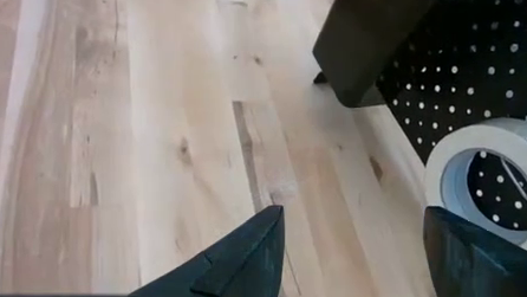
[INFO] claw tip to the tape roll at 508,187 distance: 24.7 cm
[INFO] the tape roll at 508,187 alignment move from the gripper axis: right 14.4 cm / down 8.0 cm
